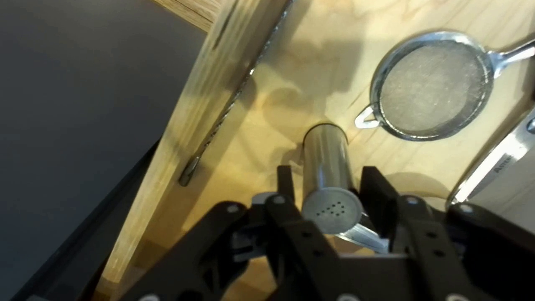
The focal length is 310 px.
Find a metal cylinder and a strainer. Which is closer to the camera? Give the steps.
Metal cylinder: pixel (331, 202), depth ≈ 15.9 cm
Strainer: pixel (437, 72), depth ≈ 19.8 cm
Compare the depths: 15.9 < 19.8
Closer to the camera: metal cylinder
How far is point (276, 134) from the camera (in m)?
0.236
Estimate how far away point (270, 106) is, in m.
0.225
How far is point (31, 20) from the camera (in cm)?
36.9
